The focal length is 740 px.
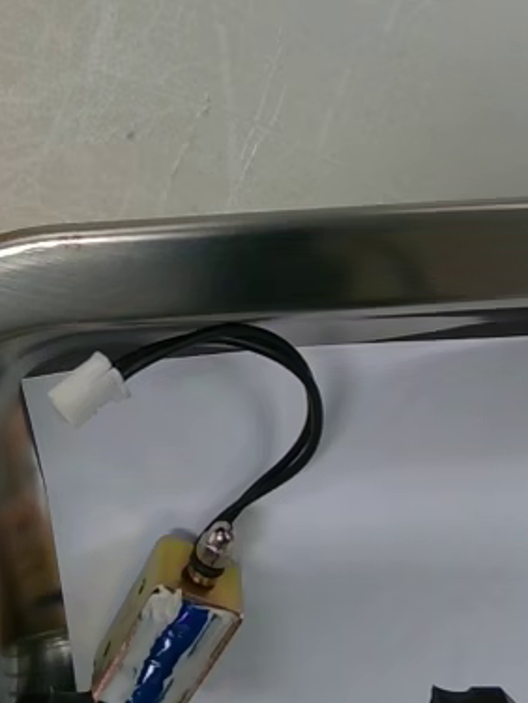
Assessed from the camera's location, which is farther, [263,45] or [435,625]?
[435,625]

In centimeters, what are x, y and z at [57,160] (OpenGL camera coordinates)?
(-3.2, 2.9, -11.4)

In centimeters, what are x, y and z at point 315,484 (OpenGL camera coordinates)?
(0.9, -2.3, -12.8)

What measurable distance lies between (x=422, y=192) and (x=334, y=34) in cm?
2.7

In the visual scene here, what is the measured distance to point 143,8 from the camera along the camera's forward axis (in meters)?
0.11

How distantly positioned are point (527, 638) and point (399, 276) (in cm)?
8.8

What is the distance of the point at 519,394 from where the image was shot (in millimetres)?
126

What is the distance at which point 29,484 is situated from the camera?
0.401 feet

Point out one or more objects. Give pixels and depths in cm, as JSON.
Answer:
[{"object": "black lead", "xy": [313, 415], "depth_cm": 11.4}]

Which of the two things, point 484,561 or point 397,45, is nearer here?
point 397,45

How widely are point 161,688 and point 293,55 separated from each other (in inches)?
4.12

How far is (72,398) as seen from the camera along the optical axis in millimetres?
88

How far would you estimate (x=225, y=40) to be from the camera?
0.364ft

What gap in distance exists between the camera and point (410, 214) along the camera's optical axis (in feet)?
0.28

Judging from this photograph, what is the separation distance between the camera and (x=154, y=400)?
122 mm

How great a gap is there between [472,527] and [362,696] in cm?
4.0

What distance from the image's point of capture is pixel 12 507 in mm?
120

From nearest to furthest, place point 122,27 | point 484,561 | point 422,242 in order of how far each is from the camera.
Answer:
point 422,242 → point 122,27 → point 484,561
